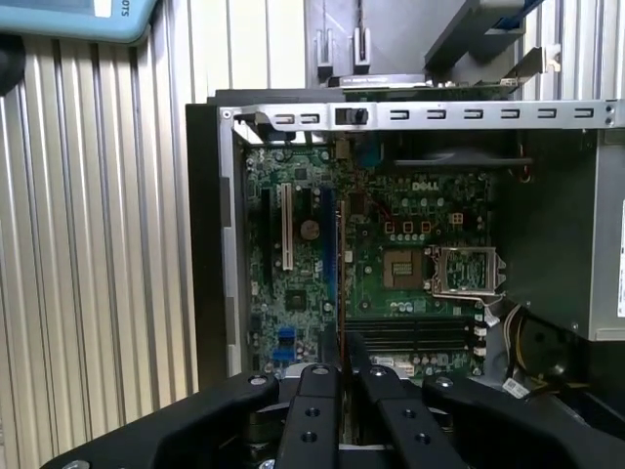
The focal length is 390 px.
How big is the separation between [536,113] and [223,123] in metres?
0.19

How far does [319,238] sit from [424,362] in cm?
16.5

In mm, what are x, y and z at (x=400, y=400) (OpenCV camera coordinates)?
(21, 39, 94)

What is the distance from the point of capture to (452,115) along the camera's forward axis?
22.9 centimetres

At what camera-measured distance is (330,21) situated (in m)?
0.39

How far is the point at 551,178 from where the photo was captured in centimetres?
29.5

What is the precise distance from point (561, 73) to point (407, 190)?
0.658ft

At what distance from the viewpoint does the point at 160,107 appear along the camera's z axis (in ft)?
1.31

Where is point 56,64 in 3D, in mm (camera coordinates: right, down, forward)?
(-270, -183, 400)

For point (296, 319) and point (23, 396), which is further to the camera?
point (23, 396)

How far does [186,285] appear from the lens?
1.367 ft

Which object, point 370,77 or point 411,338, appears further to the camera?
point 411,338

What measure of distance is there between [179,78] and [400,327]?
0.34m

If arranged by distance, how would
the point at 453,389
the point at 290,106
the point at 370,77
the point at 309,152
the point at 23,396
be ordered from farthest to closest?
the point at 23,396 > the point at 309,152 > the point at 370,77 > the point at 290,106 > the point at 453,389

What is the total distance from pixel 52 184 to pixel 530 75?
46.6 centimetres

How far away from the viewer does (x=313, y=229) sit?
38.7 cm

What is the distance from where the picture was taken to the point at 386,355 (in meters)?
0.40

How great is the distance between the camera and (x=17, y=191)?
413mm

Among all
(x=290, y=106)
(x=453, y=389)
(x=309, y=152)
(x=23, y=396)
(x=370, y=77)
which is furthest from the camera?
(x=23, y=396)

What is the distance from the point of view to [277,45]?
0.39 metres

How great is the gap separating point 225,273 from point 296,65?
25.2 cm

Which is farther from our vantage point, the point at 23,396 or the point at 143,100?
the point at 23,396

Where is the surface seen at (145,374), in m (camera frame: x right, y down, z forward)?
(-0.186, 0.151, 0.427)
